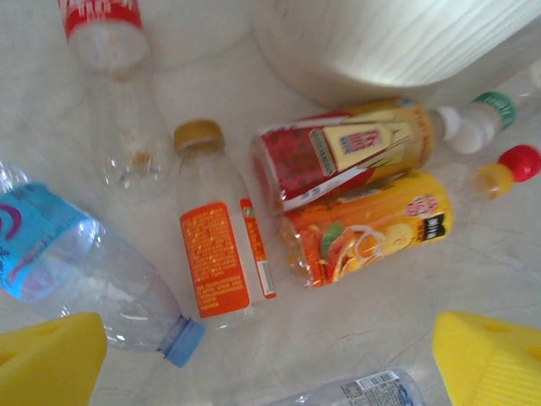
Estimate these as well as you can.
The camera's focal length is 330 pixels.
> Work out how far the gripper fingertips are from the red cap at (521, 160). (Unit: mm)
About 312 mm from the red cap at (521, 160).
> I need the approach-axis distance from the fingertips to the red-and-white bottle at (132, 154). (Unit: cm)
Approx. 17.7 cm.
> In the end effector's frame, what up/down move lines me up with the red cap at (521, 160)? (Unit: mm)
Go 21 mm down.
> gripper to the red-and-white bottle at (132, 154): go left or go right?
Left, as far as I can tell.
